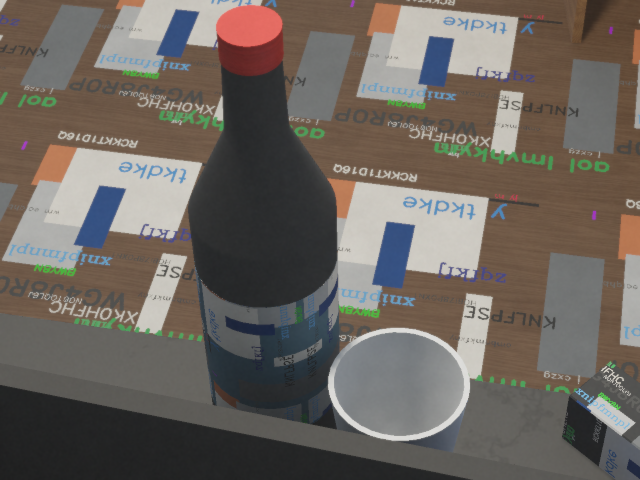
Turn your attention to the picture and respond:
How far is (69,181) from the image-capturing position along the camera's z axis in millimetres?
1946

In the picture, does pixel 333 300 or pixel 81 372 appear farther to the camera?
pixel 81 372

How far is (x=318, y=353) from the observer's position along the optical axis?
765 mm

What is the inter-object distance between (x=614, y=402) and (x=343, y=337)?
0.95 metres

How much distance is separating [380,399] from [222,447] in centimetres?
12.1

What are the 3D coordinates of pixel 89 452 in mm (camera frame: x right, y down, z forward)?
(-123, 113, 754)

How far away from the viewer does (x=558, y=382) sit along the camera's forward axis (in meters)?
1.69

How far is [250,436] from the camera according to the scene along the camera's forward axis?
70.4 centimetres

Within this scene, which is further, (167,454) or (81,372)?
(81,372)

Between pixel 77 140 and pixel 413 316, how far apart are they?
0.57 m

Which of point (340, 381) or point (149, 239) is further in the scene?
point (149, 239)

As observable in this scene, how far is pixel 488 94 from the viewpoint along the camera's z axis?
205.2 centimetres

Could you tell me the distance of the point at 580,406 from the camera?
809mm

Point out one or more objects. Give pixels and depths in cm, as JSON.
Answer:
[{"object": "cup", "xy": [400, 388], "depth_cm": 80.0}]

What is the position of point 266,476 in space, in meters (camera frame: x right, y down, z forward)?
(-0.028, 0.122, 0.727)

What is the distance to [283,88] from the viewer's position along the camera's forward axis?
0.66 m

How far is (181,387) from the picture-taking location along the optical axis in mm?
876

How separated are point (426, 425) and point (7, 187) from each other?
4.085ft
